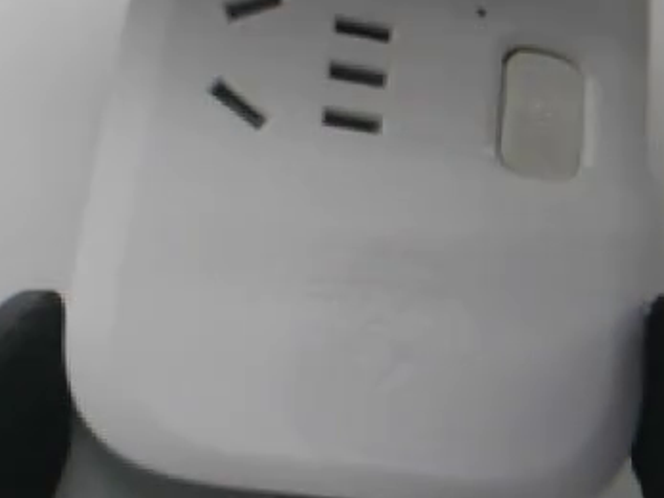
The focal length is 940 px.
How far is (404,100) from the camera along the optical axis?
11.1 cm

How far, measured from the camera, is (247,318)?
10.2 cm

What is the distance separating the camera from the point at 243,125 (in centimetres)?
10.6

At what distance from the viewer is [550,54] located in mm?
117

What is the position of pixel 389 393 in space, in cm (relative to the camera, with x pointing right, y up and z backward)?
(0.6, -1.5, -10.3)

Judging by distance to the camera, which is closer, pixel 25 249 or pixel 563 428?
pixel 563 428

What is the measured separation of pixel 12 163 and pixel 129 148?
34mm

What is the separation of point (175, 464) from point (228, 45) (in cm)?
4.6

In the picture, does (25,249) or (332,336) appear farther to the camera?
(25,249)

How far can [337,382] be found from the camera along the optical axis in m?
0.102

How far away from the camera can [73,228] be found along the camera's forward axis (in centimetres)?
13.0

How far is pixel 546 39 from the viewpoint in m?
0.117

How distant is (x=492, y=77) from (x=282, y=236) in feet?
0.110

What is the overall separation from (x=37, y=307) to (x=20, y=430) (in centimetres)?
1.4

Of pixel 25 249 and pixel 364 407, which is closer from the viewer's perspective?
pixel 364 407

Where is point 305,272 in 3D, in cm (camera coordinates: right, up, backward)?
(-0.3, -0.3, -10.4)

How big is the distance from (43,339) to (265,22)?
1.78 inches

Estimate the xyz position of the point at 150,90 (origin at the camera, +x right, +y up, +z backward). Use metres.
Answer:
(-0.021, 0.018, -0.105)

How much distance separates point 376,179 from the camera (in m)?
0.108

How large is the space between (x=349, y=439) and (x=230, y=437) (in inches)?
0.49

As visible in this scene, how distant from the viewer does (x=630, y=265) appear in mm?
114
